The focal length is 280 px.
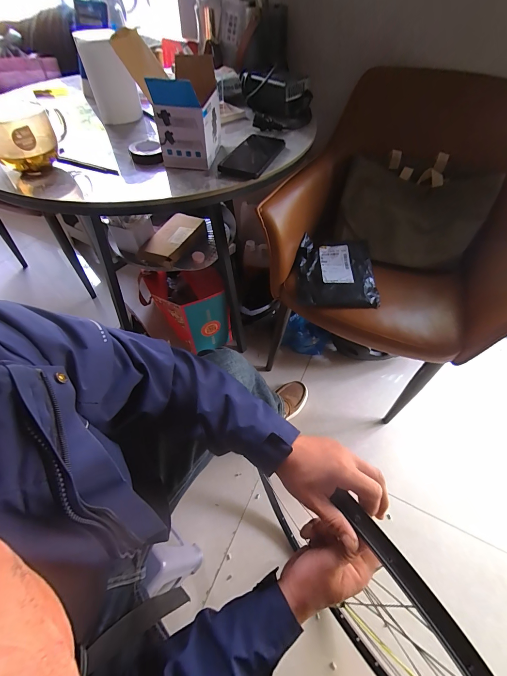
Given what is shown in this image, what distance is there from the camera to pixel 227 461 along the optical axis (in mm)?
868

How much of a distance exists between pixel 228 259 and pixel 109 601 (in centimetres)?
75.4

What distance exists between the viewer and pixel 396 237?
0.752 metres

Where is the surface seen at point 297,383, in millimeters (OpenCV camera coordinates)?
(151, 156, 971)

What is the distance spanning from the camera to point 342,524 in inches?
12.82

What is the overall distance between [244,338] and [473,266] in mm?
709

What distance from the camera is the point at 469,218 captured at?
2.251 feet

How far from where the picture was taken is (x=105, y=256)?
82.3 centimetres

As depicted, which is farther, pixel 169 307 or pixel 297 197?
pixel 169 307

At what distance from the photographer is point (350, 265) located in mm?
719

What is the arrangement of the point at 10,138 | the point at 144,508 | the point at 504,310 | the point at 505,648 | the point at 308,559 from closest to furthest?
1. the point at 144,508
2. the point at 308,559
3. the point at 10,138
4. the point at 504,310
5. the point at 505,648

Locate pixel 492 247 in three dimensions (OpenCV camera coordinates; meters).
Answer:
(0.543, -0.207, 0.643)

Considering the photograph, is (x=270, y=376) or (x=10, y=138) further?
(x=270, y=376)

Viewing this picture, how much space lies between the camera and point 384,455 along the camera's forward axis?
890 millimetres

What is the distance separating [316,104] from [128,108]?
49.6 centimetres

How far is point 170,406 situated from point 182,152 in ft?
1.362

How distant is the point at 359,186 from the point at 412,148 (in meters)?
0.150

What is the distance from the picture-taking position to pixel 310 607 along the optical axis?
33.2 cm

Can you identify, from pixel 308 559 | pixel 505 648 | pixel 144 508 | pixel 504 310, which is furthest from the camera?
pixel 505 648

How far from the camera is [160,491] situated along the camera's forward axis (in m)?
0.462

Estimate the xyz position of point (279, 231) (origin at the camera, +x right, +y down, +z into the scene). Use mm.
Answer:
(62, -248, 658)

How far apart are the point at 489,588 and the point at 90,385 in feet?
3.454

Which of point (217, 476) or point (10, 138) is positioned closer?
point (10, 138)
